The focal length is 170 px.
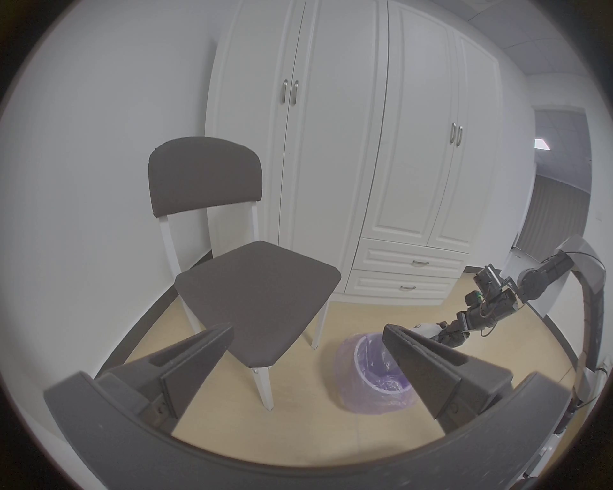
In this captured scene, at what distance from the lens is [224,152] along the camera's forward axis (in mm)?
436

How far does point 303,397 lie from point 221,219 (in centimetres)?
88.1

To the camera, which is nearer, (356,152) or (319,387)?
(319,387)

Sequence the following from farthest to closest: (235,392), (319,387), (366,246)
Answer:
(366,246) > (319,387) > (235,392)

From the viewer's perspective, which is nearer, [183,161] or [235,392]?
[183,161]

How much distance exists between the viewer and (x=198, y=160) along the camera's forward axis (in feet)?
1.22

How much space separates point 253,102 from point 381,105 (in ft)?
1.78

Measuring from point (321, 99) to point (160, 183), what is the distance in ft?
2.16

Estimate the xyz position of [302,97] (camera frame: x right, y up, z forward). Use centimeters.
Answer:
(-1.2, 61.2, 53.9)

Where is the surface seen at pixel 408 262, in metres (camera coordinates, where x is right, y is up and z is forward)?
(0.574, -0.091, 0.831)

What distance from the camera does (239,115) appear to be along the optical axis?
22.77 inches

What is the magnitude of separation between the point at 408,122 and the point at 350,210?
489 millimetres

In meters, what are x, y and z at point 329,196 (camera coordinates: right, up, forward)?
(0.104, 0.219, 0.722)

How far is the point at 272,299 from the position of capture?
373 mm

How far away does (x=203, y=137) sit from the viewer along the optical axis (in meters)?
0.37

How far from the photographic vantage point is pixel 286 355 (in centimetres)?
64.8

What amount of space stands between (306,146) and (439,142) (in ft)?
2.08

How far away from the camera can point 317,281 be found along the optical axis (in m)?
0.45

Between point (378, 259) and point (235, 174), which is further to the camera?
point (378, 259)

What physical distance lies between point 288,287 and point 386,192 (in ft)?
2.00

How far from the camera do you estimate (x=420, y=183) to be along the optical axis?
658 mm

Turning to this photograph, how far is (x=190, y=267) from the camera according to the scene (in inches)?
37.47

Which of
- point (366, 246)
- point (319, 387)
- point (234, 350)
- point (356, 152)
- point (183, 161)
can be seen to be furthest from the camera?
point (366, 246)
